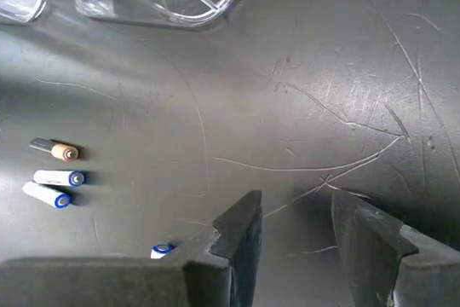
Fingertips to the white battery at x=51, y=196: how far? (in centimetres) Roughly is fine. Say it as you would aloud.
Eighteen centimetres.
